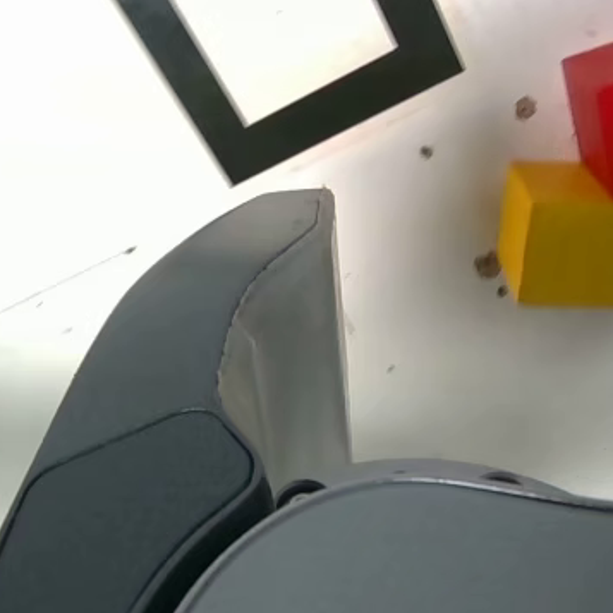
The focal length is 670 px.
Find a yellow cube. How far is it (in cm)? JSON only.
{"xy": [574, 241], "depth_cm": 22.1}
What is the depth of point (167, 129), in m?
0.25
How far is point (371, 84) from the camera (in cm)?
24.1
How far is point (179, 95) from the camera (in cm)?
24.5
